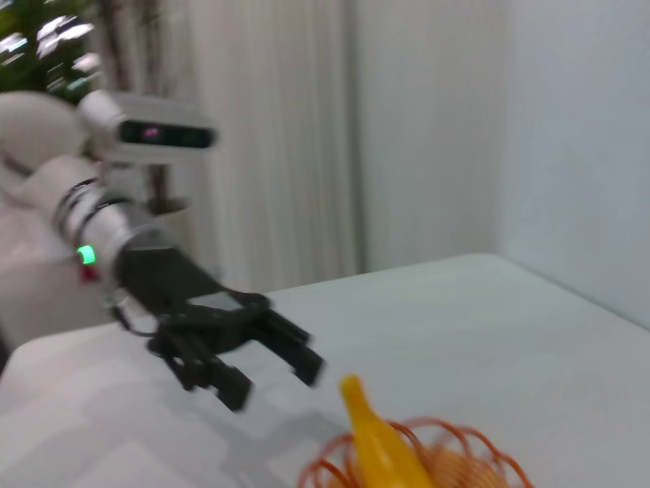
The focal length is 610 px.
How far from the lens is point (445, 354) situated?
0.57 m

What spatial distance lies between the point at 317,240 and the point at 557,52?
149.6cm

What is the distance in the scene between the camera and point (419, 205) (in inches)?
59.39

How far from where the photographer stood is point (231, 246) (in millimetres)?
2099

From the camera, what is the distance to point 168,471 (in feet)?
1.46

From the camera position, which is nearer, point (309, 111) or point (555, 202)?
point (555, 202)

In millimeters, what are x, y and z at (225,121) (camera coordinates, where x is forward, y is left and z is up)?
(2002, 342, 403)

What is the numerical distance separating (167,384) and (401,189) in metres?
1.15

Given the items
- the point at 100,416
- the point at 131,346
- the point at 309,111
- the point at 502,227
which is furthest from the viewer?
the point at 309,111

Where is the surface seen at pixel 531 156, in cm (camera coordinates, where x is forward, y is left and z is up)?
(73.2, -23.7, 10.6)

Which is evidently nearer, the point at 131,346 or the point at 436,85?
the point at 131,346

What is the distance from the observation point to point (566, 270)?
2.258 ft

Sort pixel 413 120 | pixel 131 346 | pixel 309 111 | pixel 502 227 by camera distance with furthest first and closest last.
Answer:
pixel 309 111 → pixel 413 120 → pixel 502 227 → pixel 131 346

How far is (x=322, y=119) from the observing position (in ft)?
6.58

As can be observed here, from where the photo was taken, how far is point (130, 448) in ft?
1.56

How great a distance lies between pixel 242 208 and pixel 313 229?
251mm

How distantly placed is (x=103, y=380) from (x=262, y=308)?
264mm

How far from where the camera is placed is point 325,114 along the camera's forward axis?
2.00 metres

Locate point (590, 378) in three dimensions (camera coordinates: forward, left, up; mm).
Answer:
(504, -211, -108)

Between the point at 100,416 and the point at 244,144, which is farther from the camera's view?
the point at 244,144

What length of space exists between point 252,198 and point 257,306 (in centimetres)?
168.7

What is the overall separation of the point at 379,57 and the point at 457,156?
1.816ft

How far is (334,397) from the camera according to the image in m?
0.51
